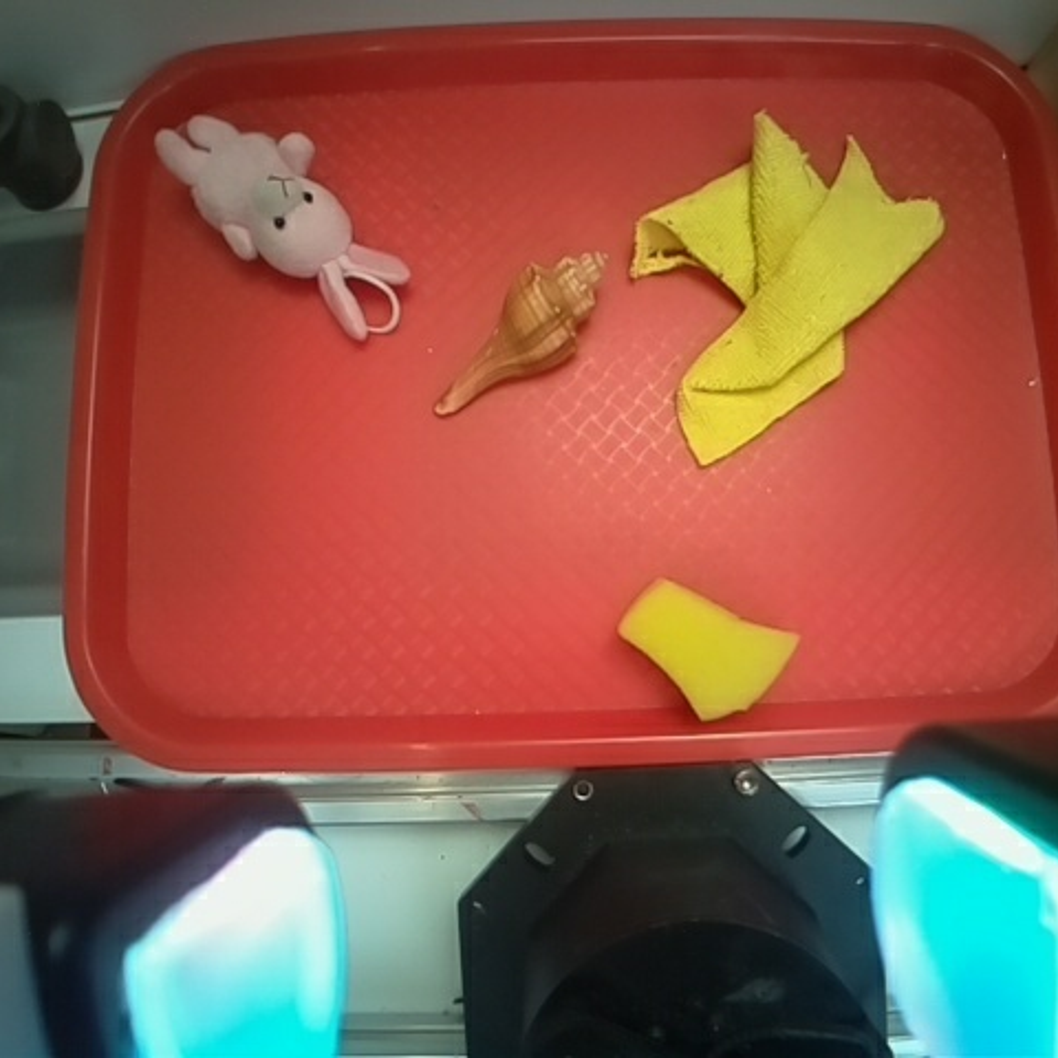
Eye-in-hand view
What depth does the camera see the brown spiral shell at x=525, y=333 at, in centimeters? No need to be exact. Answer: approximately 26cm
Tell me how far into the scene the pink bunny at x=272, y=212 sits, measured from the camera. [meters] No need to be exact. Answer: approximately 0.26m
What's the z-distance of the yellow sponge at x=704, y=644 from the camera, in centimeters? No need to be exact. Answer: approximately 25cm
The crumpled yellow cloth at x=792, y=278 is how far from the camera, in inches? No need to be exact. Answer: approximately 10in
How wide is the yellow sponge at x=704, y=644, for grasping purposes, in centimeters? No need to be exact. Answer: approximately 3cm
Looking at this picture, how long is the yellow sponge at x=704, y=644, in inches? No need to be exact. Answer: approximately 2in
